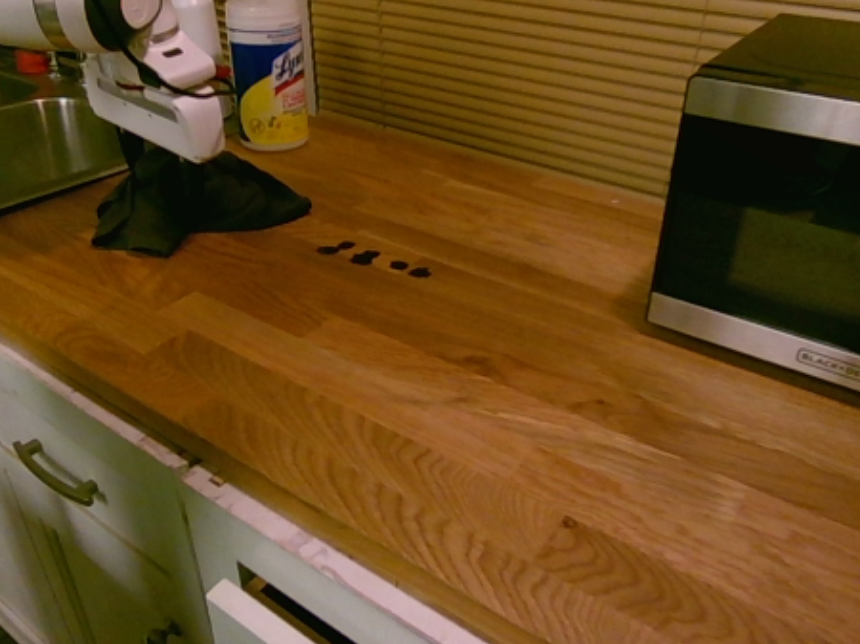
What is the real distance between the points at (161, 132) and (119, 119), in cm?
7.8
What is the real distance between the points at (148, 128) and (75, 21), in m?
0.188
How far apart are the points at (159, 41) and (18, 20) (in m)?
0.139
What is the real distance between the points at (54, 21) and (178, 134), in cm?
17.1
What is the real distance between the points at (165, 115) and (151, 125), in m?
0.030
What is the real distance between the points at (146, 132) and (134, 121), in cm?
2.0
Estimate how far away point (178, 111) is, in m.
0.759
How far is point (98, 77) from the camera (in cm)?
84.2
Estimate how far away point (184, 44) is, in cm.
77.7
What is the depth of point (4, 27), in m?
0.657
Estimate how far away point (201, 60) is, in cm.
76.7
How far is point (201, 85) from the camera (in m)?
0.776
